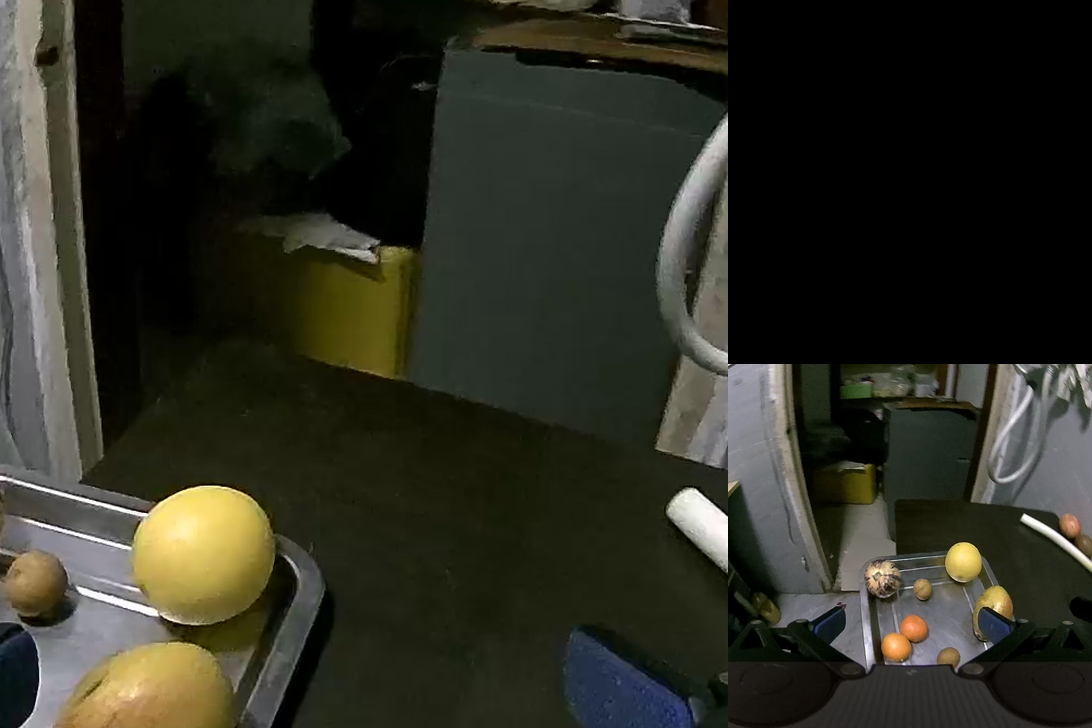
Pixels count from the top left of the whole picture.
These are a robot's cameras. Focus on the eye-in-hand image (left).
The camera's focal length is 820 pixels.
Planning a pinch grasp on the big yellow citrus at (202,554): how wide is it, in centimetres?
6.1 cm

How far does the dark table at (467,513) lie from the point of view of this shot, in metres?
0.422 m

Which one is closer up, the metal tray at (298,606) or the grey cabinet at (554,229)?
the metal tray

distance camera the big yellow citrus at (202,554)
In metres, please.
0.327 m

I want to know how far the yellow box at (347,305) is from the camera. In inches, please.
69.1 in

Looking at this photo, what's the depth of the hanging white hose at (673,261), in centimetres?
52.8 cm

